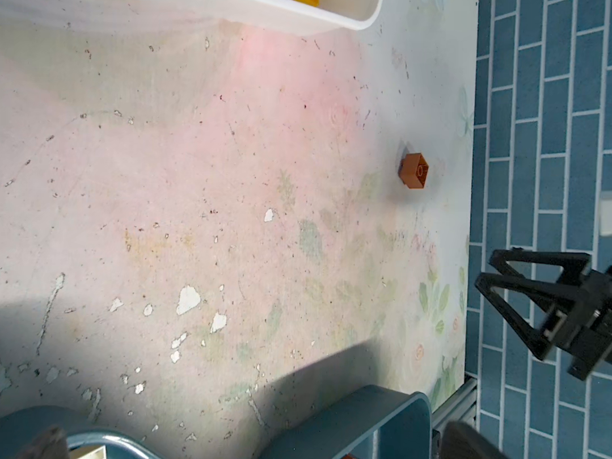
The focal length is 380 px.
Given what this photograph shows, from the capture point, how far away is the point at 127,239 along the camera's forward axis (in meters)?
0.230

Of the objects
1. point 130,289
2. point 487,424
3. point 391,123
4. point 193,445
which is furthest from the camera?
point 487,424

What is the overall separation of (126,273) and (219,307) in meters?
0.083

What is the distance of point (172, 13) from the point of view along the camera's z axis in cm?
24.6

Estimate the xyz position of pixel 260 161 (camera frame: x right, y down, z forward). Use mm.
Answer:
(-41, -52, 319)

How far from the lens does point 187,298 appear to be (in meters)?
0.269

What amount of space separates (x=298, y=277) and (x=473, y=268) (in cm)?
56.9

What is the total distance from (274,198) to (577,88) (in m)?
0.643

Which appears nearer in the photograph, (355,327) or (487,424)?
(355,327)

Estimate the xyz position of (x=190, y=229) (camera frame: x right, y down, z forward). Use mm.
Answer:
(-85, 1, 267)

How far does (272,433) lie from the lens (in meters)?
0.350

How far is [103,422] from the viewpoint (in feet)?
0.736

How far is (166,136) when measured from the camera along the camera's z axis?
0.247m

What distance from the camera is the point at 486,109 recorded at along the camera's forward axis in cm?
79.1

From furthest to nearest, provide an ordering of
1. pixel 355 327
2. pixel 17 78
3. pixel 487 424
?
pixel 487 424, pixel 355 327, pixel 17 78

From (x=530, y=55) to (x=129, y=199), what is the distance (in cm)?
77.5

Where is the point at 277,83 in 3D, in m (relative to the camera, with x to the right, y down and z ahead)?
(-0.028, -0.118, 0.331)

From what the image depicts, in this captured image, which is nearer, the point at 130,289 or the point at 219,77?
the point at 130,289

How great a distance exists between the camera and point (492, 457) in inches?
3.33

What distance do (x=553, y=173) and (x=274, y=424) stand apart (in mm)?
655

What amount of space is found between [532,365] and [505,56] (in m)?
0.537

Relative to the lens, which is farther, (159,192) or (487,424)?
(487,424)

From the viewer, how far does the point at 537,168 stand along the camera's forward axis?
753 mm
